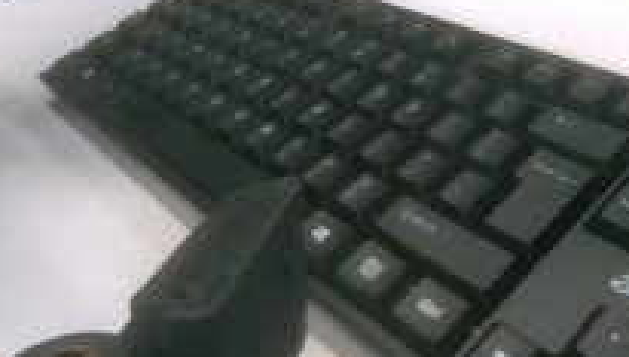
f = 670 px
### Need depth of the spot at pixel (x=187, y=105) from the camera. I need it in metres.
From where the picture was taken, the spot at pixel (x=187, y=105) is about 0.292 m away.

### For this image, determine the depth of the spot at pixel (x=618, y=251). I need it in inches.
The spot at pixel (x=618, y=251) lies at roughly 6.6 in from the camera.

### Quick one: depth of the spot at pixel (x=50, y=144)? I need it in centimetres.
The spot at pixel (x=50, y=144) sits 34.3 cm from the camera.

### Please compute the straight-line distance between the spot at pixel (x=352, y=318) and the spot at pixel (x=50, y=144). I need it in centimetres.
The distance separating the spot at pixel (x=352, y=318) and the spot at pixel (x=50, y=144) is roughly 21.4 cm.

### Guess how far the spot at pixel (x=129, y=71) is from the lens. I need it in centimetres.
Looking through the camera, the spot at pixel (x=129, y=71) is about 33.4 cm away.

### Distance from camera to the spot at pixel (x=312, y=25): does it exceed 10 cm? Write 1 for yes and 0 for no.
1

